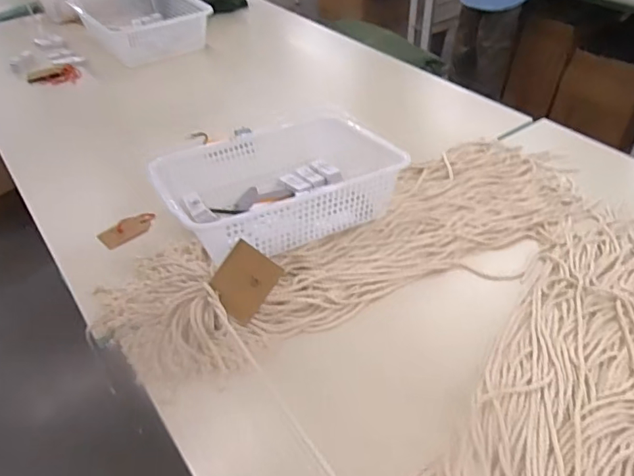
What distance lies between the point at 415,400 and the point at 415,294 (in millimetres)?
180

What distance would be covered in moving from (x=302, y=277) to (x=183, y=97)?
1.13m

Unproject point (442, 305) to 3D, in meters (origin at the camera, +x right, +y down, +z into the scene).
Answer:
(0.223, 0.119, 0.873)

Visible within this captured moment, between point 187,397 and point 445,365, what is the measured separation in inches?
16.63

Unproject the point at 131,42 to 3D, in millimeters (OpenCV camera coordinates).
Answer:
(-595, -629, 1583)

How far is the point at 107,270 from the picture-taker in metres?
0.92

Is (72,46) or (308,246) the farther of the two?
(72,46)

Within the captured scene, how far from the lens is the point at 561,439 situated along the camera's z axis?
2.068 ft

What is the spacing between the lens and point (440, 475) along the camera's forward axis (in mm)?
613

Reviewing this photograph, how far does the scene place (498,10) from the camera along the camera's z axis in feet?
7.72

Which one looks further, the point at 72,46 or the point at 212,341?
the point at 72,46

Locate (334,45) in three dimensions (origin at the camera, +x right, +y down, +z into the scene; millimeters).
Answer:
(64, -714, 1821)

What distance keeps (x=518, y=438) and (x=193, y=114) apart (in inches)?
57.72

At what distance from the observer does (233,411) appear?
28.08 inches

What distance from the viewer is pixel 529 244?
953 mm

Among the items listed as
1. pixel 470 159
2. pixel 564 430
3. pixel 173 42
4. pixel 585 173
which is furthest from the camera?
pixel 173 42

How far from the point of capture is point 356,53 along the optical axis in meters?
1.80

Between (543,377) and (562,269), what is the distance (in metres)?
0.25

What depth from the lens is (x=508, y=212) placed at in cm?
101.4

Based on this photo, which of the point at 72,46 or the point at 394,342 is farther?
the point at 72,46

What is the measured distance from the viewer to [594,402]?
67.7cm

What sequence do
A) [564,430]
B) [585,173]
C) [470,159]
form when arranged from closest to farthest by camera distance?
[564,430], [470,159], [585,173]

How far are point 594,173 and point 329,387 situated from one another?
2.950 feet
